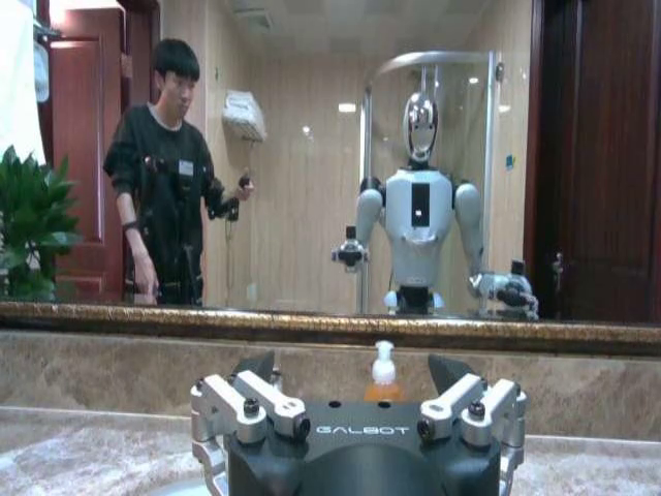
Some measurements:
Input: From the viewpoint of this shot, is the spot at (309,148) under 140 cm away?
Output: no
